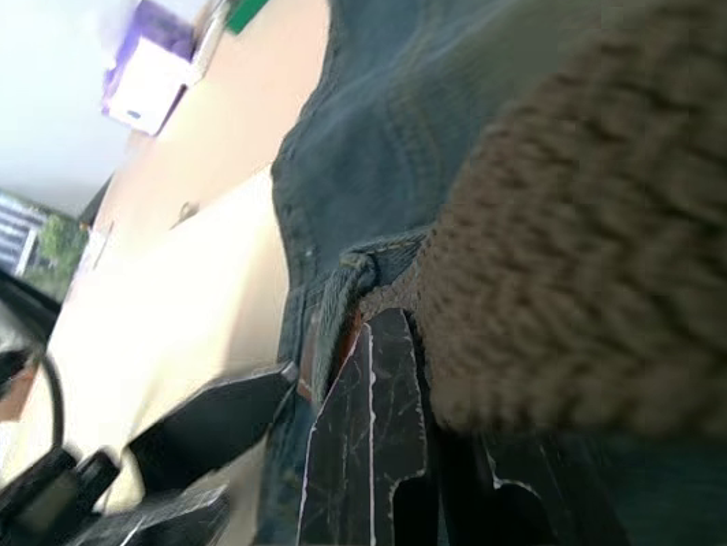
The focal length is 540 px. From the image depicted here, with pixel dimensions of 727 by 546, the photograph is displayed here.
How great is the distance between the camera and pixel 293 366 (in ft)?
0.608

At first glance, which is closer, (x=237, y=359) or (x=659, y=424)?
(x=659, y=424)

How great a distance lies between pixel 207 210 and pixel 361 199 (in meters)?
0.189

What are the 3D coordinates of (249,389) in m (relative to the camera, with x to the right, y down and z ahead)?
(-0.038, 0.039, 0.183)

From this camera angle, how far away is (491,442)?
0.207 feet

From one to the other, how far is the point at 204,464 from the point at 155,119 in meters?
0.479

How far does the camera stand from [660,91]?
53mm

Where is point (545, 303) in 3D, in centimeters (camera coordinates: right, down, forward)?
(2.2, 0.4, 6.3)

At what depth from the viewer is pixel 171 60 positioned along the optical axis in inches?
21.34

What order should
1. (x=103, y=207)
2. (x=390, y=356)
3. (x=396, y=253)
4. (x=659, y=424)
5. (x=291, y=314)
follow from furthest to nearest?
1. (x=103, y=207)
2. (x=291, y=314)
3. (x=396, y=253)
4. (x=390, y=356)
5. (x=659, y=424)

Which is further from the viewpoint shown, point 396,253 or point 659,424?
point 396,253

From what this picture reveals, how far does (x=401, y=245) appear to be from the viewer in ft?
0.521

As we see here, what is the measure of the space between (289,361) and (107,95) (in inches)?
19.45

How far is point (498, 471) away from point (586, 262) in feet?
0.085

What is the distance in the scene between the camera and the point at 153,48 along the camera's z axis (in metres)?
0.533

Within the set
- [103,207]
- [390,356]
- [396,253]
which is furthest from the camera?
[103,207]

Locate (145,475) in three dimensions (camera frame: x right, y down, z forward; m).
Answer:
(-0.075, 0.070, 0.188)

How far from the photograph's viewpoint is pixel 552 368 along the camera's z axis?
0.061 m

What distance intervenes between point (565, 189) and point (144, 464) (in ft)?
0.579

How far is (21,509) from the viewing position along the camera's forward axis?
0.497 feet

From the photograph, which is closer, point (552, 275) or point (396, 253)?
point (552, 275)

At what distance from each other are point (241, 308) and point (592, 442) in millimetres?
200

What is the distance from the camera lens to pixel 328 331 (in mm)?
157
